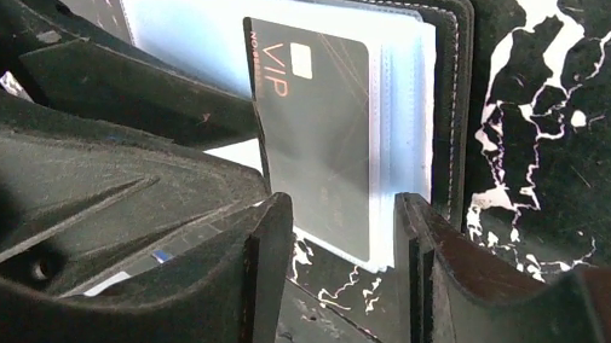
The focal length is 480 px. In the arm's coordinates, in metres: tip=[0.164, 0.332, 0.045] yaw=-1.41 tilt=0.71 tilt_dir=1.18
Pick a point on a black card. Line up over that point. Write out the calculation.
Black card: at (309, 74)
Going straight down, the gripper lands at: (373, 176)
Offset right in the image ≈ -0.025 m
Offset up in the image ≈ 0.031 m
Image right, in the arm's axes = (cos(yaw), sin(yaw)) = (cos(-1.41), sin(-1.41)) = (0.160, -0.987)
Image up, in the arm's axes = (-sin(yaw), cos(yaw)) = (0.987, 0.160)
Move = offset right × image right + offset up × image up = -0.025 × (0.160, -0.987) + 0.031 × (0.987, 0.160) = (0.027, 0.030) m
Target = tip + move = (0.164, 0.332) + (0.027, 0.030) = (0.191, 0.362) m
Length of the move = √(0.027² + 0.030²) = 0.040 m
Lined up to begin with (within 0.02 m)? 0.040 ≥ 0.02, so no
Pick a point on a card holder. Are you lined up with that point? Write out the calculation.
Card holder: at (445, 11)
Going straight down, the gripper lands at: (373, 176)
Offset right in the image ≈ 0.016 m
Offset up in the image ≈ 0.057 m
Image right, in the arm's axes = (cos(yaw), sin(yaw)) = (cos(-1.41), sin(-1.41)) = (0.160, -0.987)
Image up, in the arm's axes = (-sin(yaw), cos(yaw)) = (0.987, 0.160)
Move = offset right × image right + offset up × image up = 0.016 × (0.160, -0.987) + 0.057 × (0.987, 0.160) = (0.059, -0.007) m
Target = tip + move = (0.164, 0.332) + (0.059, -0.007) = (0.223, 0.325) m
Length of the move = √(0.059² + (-0.007)²) = 0.059 m
Lined up (within 0.02 m)? 0.059 ≥ 0.02, so no
